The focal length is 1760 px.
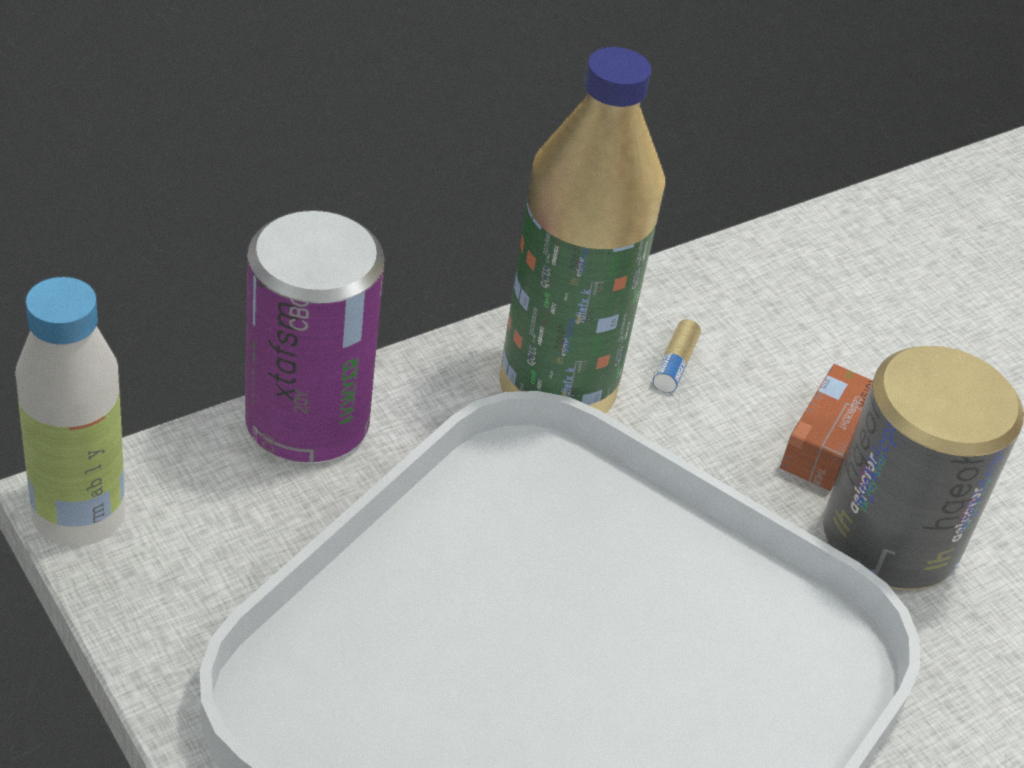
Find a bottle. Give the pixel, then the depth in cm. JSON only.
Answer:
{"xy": [70, 417], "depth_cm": 80.0}

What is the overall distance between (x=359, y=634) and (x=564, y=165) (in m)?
0.247

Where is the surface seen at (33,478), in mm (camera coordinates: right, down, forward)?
(-227, 45, 838)

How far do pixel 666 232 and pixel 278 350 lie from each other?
178.1 centimetres

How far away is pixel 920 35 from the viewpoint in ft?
10.045

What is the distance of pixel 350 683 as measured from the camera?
2.697 ft

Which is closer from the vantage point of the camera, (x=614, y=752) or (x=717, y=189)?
(x=614, y=752)

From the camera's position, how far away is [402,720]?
0.811m

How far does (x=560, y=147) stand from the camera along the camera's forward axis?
0.859m

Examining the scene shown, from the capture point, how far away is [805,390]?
100.4 centimetres

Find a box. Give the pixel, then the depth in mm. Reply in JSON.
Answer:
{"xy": [826, 428], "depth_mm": 944}

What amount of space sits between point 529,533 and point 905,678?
0.199m

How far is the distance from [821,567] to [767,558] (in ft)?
0.094

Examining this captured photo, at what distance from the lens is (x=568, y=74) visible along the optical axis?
2853 mm

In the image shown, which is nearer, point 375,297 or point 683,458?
point 375,297

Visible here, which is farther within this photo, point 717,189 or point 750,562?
point 717,189

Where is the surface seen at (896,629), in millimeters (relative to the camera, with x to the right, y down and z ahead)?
(189, 121, 868)

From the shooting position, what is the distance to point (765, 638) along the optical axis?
870 millimetres

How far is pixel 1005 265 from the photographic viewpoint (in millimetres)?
1106
